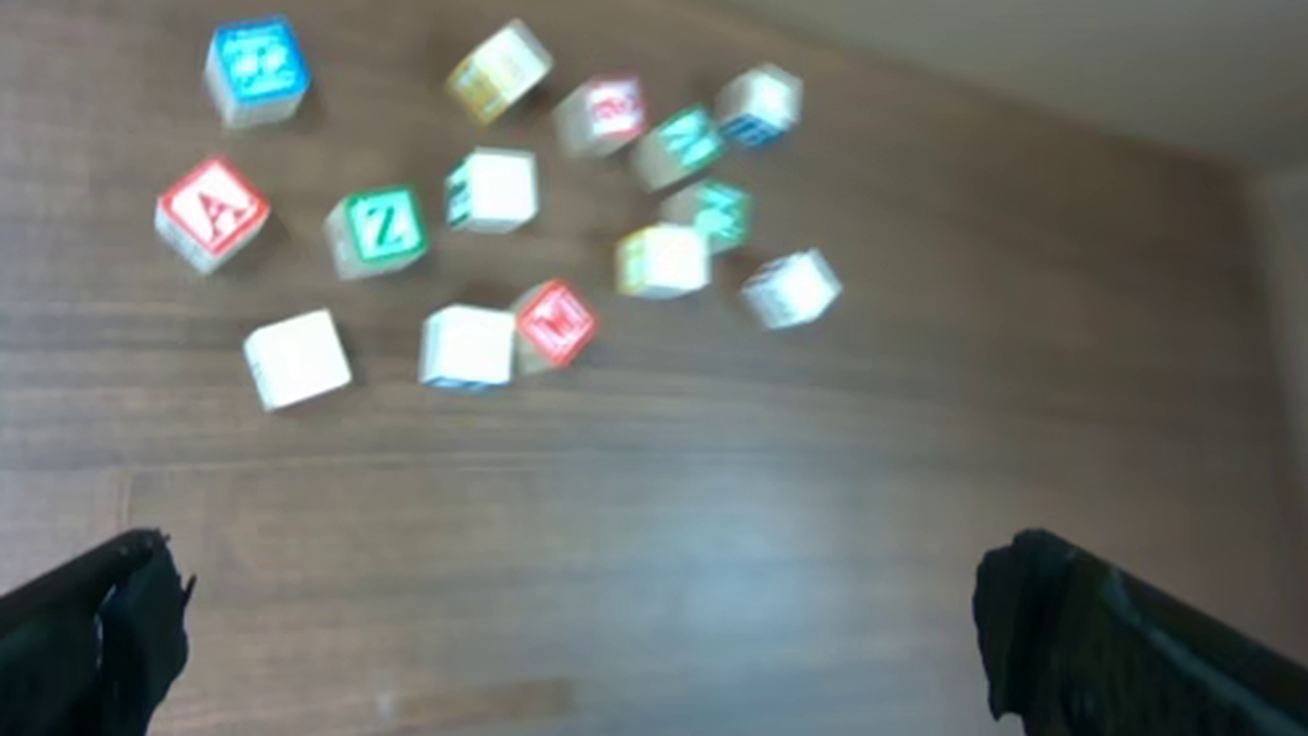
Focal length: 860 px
Q: Would the NumPy slice img[:, :img.shape[1] // 2] include the pale whitish block @ (292,350)?
A: Yes.
Q: To set a sponge in the same half of the image as the red-and-white block @ (211,208), should the robot put it in the left or right half?
A: Left.
